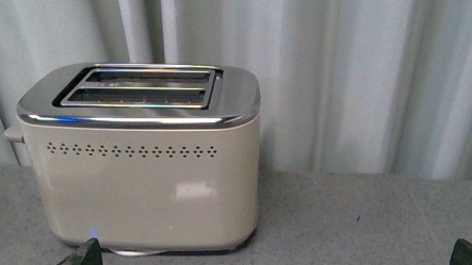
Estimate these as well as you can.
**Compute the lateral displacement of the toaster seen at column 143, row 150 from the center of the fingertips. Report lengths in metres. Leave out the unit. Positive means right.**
-0.10

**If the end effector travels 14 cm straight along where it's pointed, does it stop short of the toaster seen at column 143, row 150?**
Yes.

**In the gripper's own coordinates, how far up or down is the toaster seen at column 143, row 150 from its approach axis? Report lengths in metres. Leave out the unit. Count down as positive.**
0.13

